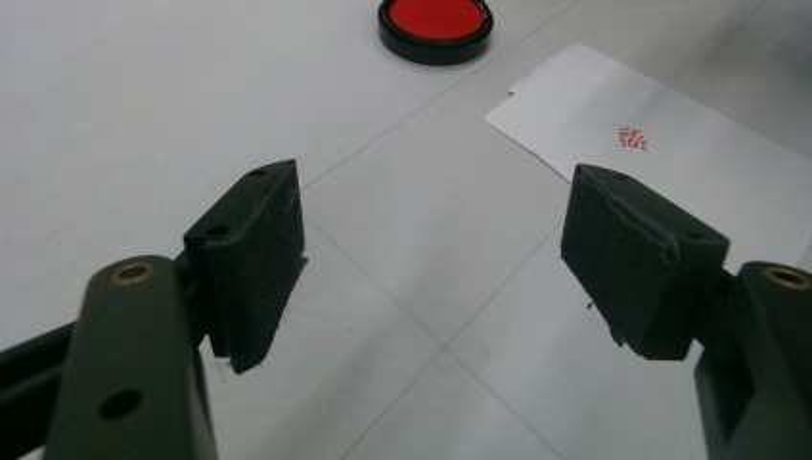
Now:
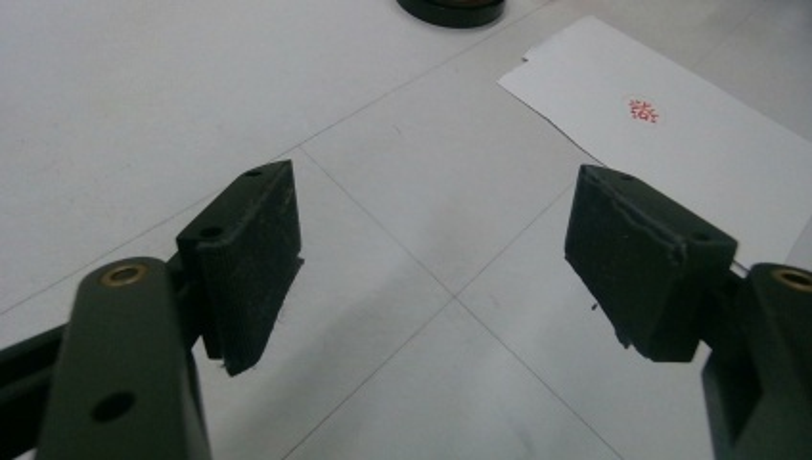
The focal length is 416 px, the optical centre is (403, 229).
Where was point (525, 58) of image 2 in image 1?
[511, 92]
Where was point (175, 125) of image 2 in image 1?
[169, 187]
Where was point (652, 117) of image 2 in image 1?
[641, 144]
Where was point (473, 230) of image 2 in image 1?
[463, 276]
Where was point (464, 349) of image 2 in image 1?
[455, 402]
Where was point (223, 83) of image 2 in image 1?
[215, 140]
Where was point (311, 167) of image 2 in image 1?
hidden
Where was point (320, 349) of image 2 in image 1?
[313, 410]
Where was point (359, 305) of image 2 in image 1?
[350, 362]
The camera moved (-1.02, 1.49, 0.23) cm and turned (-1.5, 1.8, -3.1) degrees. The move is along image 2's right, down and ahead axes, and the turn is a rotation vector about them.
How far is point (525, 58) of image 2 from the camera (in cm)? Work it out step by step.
Match in image 1: (511, 92)
Lens distortion: small
Without the rotation = (511, 92) rotated by (1.5, -1.8, 3.1) degrees = (506, 87)
Disparity in y = 87 - 58 = 29 px
Pixels from centre = 87 - 229 = -142 px
Depth = (focal length × move down - pixels from centre × move ahead) / disparity = (416 × 1.49 - (-142) × 0.23) / 29 = (619.84 - (-32.66)) / 29 = 652.5 / 29 = 22.5 cm
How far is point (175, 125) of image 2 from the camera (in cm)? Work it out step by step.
Match in image 1: (169, 187)
Lens distortion: small
Without the rotation = (169, 187) rotated by (1.5, -1.8, 3.1) degrees = (154, 162)
Disparity in y = 162 - 125 = 37 px
Pixels from centre = 162 - 229 = -67 px
Depth = (focal length × move down - pixels from centre × move ahead) / disparity = (416 × 1.49 - (-67) × 0.23) / 37 = (619.84 - (-15.41)) / 37 = 635.25 / 37 = 17.2 cm
